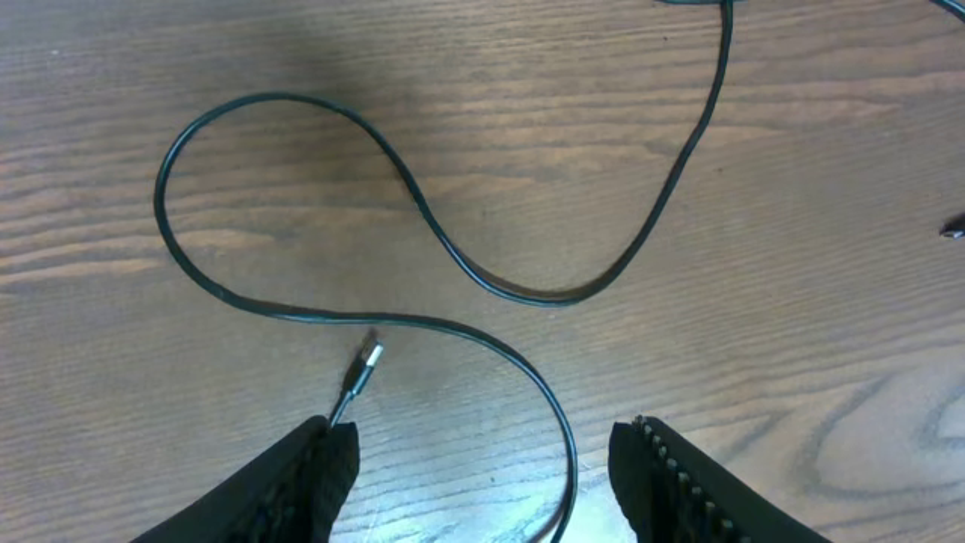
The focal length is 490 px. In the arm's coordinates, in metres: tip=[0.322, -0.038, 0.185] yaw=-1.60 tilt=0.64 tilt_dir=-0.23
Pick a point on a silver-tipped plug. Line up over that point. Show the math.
Silver-tipped plug: pixel (370, 359)
Spot straight below the gripper: (433, 386)
Offset right in the image ≈ -0.036 m
Offset up in the image ≈ 0.014 m
Image right, in the arm's axes = (cos(yaw), sin(yaw)) = (cos(-1.60), sin(-1.60)) = (-0.029, -1.000)
Image up, in the arm's axes = (-sin(yaw), cos(yaw)) = (1.000, -0.029)
Move = offset right × image right + offset up × image up = -0.036 × (-0.029, -1.000) + 0.014 × (1.000, -0.029) = (0.015, 0.036) m
Target = tip + move = (0.322, -0.038) + (0.015, 0.036) = (0.337, -0.002) m
Distance to move = √(0.015² + 0.036²) = 0.039 m
Lined up before the move (within 0.02 m)? 0.039 ≥ 0.02, so no
